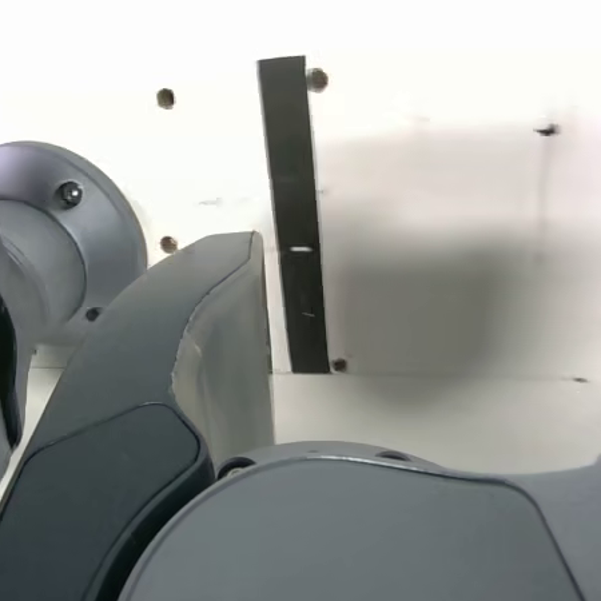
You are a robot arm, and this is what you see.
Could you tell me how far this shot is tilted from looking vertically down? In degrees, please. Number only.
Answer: 28
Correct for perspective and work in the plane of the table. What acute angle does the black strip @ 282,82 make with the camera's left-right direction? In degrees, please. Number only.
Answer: 85
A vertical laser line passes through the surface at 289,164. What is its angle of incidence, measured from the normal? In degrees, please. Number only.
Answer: 0
